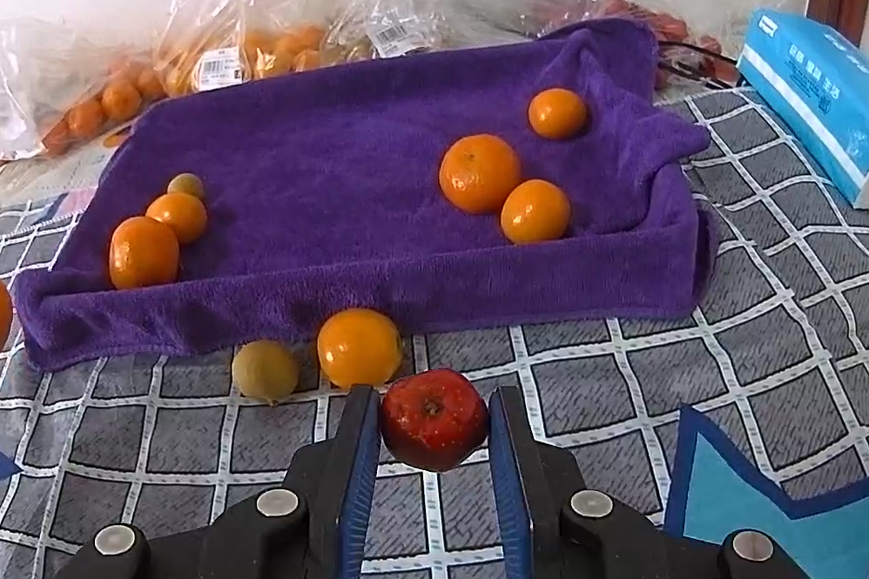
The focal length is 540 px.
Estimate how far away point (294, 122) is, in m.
0.367
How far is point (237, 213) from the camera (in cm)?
30.5
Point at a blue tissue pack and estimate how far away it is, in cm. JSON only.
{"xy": [841, 107], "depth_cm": 23.9}
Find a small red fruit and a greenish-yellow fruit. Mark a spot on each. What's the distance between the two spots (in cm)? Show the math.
Small red fruit: at (433, 419), depth ≈ 10.8 cm
Greenish-yellow fruit: at (266, 369), depth ≈ 21.0 cm
Gap across the image ≈ 6.9 cm
Depth gap = 21.0 - 10.8 = 10.2 cm
Total distance = √(gap across the image² + depth gap²) = √(6.9² + 10.2²) = 12.3 cm
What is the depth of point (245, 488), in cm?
19.0
